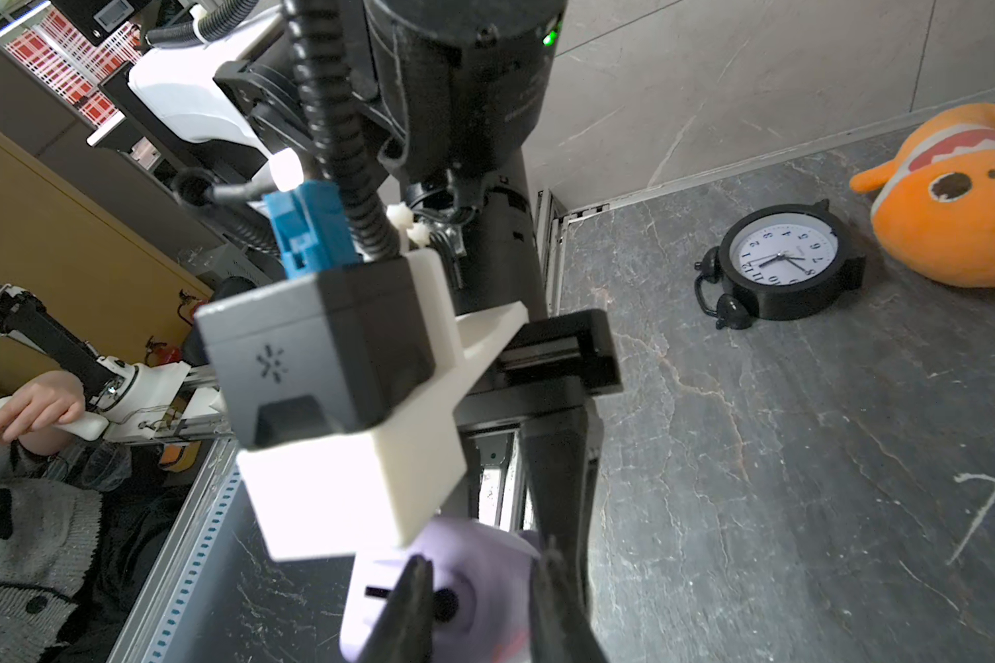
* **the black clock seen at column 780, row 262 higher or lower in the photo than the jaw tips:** higher
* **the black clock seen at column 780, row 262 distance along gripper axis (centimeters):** 33.9
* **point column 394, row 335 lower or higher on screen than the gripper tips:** higher
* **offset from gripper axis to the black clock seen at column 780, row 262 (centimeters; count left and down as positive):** -27.3, 5.3
